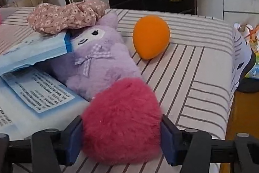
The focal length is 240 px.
the orange sponge at pixel [150, 37] width (real): 40 mm.
distance the orange sponge at pixel [150, 37] to the floral cloth at pixel [67, 15]: 89 mm.
more distant of the purple plush at pixel [98, 57] / the pink fluffy heart plush at pixel [123, 120]: The purple plush.
